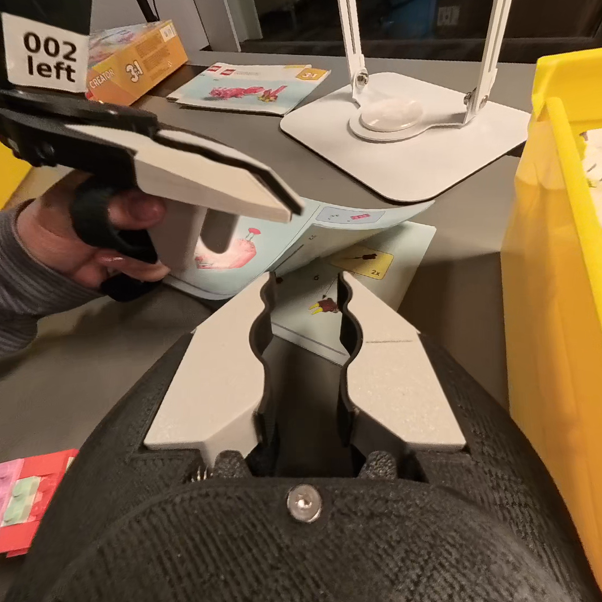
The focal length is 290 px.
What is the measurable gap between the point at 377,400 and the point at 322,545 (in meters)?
0.034

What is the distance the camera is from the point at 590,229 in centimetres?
6.9

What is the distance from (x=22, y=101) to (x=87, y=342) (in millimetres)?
150

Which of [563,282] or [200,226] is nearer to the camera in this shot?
[563,282]

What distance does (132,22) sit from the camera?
2520mm

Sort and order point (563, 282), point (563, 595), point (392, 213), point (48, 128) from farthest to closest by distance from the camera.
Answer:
point (392, 213) → point (48, 128) → point (563, 282) → point (563, 595)

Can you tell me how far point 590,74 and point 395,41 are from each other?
2.982 m

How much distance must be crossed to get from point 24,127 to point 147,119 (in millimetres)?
63

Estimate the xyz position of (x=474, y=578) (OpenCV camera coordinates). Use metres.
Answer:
(0.025, 0.040, 0.041)

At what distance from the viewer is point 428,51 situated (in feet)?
6.735

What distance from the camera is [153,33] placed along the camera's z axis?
19.54 inches

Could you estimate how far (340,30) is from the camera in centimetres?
261.4

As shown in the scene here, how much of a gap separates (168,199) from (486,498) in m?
0.154

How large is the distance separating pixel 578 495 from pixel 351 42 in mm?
393

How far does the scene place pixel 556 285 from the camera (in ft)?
0.283

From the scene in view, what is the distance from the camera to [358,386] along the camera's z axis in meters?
0.076

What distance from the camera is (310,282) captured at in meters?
0.206

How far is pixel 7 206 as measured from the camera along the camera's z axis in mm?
367

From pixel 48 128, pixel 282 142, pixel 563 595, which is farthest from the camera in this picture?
pixel 282 142

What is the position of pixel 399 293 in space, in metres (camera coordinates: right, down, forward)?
(0.064, -0.005, 0.188)

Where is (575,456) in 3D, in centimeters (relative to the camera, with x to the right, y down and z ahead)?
(7.1, 4.0, 7.4)

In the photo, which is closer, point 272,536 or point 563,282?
point 272,536
